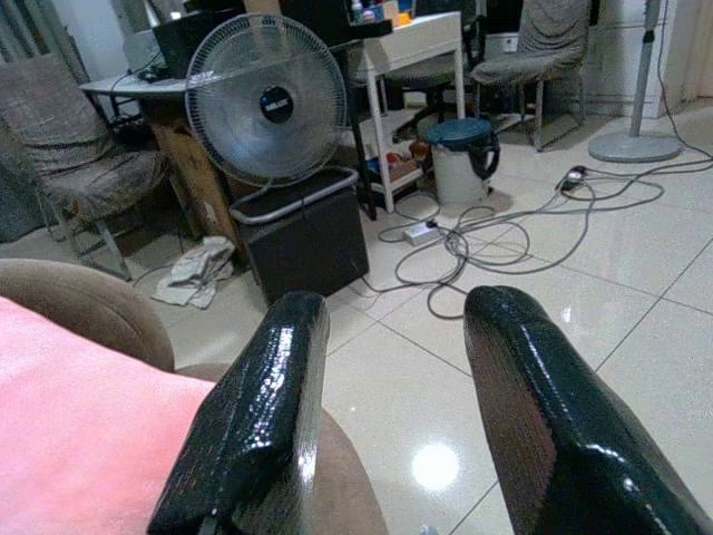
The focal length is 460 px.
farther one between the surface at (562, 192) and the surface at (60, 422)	The surface at (562, 192).
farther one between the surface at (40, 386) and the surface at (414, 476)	The surface at (414, 476).
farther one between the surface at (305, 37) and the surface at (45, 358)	The surface at (305, 37).
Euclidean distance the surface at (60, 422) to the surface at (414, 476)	26.7 inches.
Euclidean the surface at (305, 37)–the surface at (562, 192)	43.6 inches.
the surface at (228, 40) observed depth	47.1 inches.
